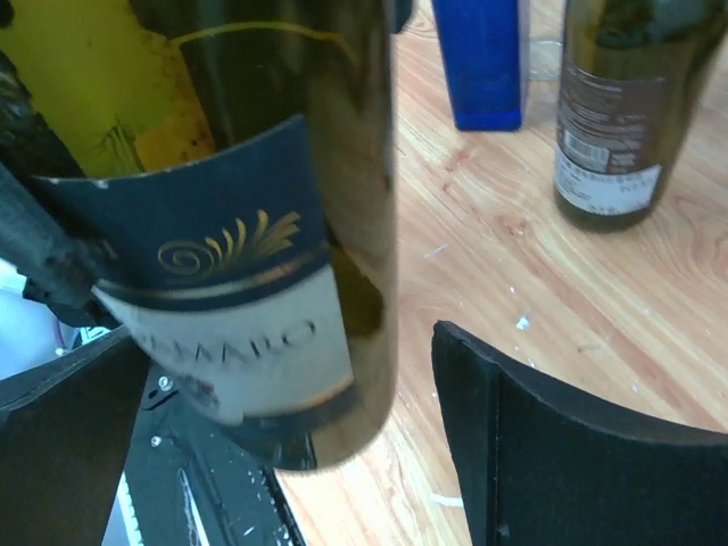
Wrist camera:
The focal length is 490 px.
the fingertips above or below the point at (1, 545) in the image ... above
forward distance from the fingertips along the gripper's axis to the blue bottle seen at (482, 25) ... 28.9 cm
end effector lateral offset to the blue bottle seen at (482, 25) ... right by 13.3 cm
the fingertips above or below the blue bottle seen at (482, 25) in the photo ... below
